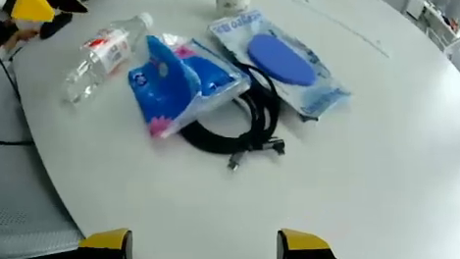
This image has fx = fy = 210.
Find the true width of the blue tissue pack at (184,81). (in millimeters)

110 mm

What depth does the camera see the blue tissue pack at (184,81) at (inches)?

7.9 in

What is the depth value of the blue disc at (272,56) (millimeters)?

248 mm

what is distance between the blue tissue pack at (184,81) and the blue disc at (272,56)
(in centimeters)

13.1 cm

